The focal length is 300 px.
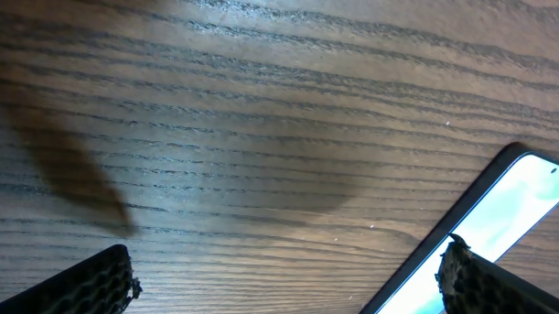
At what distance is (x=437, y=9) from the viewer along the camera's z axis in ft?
0.302

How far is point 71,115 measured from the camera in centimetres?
7.5

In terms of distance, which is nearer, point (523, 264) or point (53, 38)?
point (53, 38)

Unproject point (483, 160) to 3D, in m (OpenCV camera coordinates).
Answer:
(0.100, 0.002, 0.146)

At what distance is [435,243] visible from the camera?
0.165m

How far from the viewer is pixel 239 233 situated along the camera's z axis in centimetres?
11.9

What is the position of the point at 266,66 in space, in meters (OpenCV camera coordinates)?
(-0.004, -0.026, 0.085)

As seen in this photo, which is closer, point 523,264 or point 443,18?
point 443,18

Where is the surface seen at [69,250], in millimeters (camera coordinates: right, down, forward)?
(-70, 31, 98)

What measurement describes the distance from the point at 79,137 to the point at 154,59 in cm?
3.0

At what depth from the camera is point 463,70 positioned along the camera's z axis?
0.357 ft

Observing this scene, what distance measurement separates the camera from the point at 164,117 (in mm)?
83

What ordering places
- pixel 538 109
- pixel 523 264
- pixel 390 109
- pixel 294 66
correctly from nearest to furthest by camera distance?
pixel 294 66
pixel 390 109
pixel 538 109
pixel 523 264

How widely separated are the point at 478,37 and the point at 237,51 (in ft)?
0.278

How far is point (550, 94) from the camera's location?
0.134 metres

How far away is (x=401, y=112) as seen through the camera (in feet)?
0.363

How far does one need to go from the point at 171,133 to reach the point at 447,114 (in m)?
0.105

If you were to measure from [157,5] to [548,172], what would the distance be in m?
0.196

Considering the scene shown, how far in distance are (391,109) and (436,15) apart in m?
0.032

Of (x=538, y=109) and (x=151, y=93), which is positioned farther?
(x=538, y=109)

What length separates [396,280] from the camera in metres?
0.181

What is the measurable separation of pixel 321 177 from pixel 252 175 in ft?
0.093

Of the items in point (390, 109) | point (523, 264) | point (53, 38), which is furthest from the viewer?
point (523, 264)
